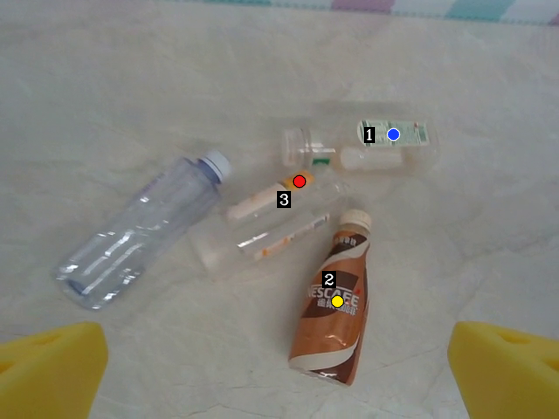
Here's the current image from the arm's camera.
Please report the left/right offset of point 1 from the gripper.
Compared with the fingertips, point 1 sits off to the side by 121 mm to the right.
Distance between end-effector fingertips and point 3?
Point 3 sits 242 mm from the gripper's fingertips.
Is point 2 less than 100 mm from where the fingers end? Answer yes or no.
No.
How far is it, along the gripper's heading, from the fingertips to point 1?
Point 1 lies ahead of the gripper tips, along the gripper axis, by 279 mm.
